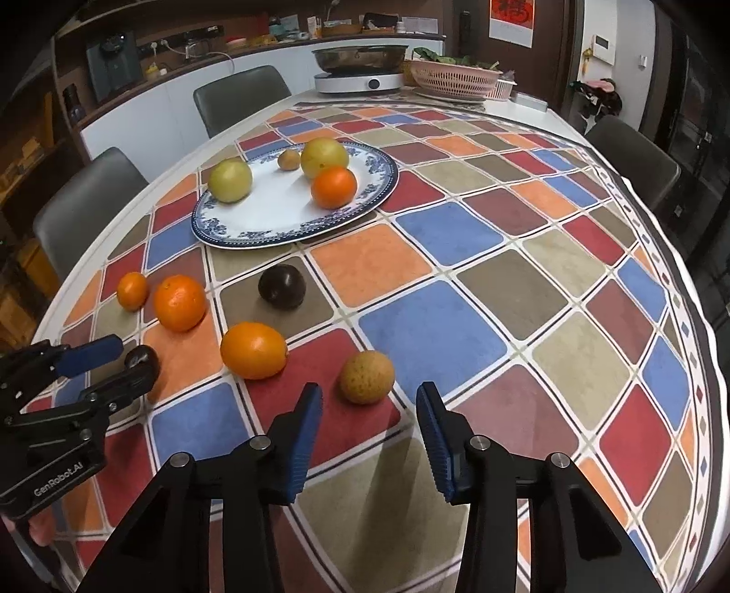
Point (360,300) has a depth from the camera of 7 in.
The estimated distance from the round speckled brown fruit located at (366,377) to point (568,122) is 92 in.
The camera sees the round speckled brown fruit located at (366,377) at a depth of 5 in.
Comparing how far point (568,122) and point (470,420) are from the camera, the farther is point (568,122).
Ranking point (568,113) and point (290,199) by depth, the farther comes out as point (568,113).
